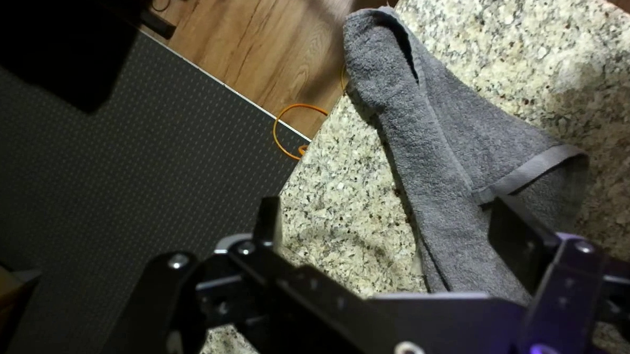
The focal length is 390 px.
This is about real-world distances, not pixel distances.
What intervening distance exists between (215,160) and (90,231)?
2.148 ft

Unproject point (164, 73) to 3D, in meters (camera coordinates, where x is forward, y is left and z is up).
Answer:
(1.448, 0.564, 0.388)

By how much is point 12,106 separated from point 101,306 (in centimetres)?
91.4

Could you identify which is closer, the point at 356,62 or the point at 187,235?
the point at 356,62

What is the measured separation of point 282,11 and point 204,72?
355 millimetres

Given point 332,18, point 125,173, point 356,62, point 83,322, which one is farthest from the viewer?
point 83,322

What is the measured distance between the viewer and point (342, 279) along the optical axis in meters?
0.559

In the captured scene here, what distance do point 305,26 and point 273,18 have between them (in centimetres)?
11.9

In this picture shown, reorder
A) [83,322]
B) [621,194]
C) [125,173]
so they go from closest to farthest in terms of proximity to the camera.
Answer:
[621,194] < [125,173] < [83,322]

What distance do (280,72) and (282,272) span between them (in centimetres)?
135.5

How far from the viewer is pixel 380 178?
1.715 ft

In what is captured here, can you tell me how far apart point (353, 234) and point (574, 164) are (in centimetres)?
27.7

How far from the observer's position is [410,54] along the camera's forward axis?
0.440 m

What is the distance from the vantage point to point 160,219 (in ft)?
5.141

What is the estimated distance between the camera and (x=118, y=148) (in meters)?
1.538

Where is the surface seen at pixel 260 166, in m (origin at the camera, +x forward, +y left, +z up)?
(1.453, 0.205, 0.040)

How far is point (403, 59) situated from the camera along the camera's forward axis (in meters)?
0.429

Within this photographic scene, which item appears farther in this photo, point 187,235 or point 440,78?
point 187,235

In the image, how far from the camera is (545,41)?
1.502 feet

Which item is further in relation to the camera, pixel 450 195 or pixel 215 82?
pixel 215 82

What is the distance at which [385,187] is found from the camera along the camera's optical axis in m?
0.524

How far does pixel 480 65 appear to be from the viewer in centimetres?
47.5

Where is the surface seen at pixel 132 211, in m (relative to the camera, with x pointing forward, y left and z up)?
(1.581, 0.744, -0.142)
